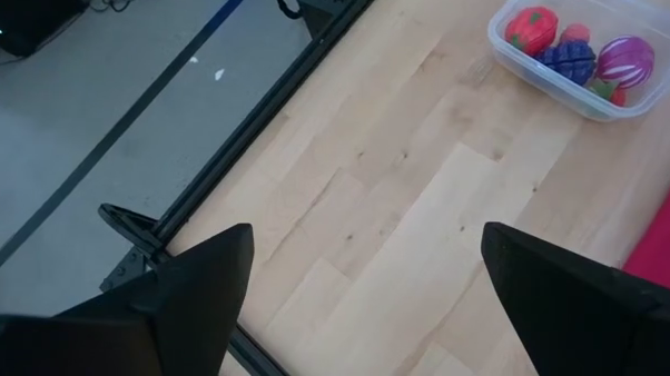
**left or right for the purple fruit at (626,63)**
right

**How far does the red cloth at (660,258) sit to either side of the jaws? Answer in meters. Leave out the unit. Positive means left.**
-0.285

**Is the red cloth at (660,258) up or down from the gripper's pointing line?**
down

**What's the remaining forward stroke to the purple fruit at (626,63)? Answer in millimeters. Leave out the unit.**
271

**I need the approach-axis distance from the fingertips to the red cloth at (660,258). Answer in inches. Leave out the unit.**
7.3

